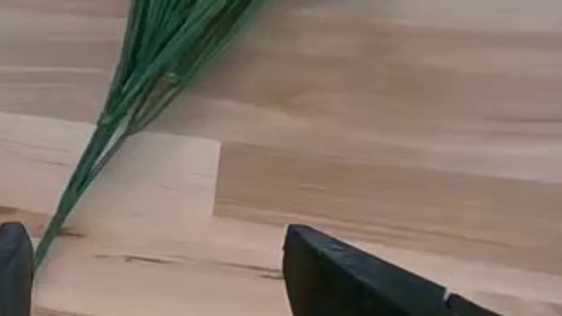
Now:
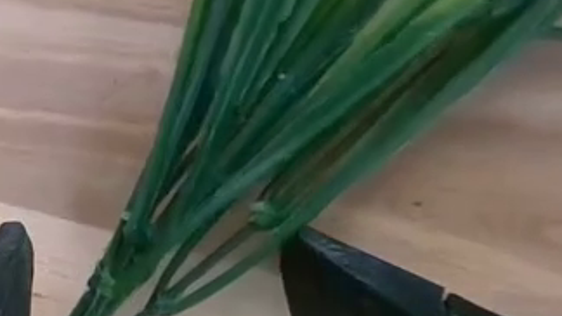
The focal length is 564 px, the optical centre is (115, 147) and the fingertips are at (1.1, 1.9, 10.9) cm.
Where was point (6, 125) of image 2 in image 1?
[41, 75]
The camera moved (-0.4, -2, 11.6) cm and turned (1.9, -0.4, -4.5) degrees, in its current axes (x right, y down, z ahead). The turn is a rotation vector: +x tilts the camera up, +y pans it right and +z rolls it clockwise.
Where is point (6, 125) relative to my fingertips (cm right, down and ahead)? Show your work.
In image 1: (41, 75)
Lens distortion: small
Corrected for the turn = (41, 75) rotated by (-1.9, 0.4, 4.5) degrees = (50, 89)
Disparity in x = 50 - 6 = 44 px
Pixels from centre = 50 - 115 = -65 px
Depth = (focal length * move right - pixels from centre * move ahead) / disparity = (564 * (-0.4) - (-65) * 11.6) / 44 = (-225.6 - (-754)) / 44 = 528.4 / 44 = 12.0 cm
Right of the camera = (x - centre x) * depth / focal length = (6 - 115) * 12.0 / 564 = -2.3 cm
Down from the camera = (y - centre y) * depth / focal length = (125 - 147) * 12.0 / 564 = -0.5 cm
From the fingertips = (right, down, depth) - fingertips = (-2.3, -0.5, 12.0) - (1.1, 1.9, 10.9) = (-3.4, -2.4, 1.1) cm
If I closed now, would that point be between the fingertips? no
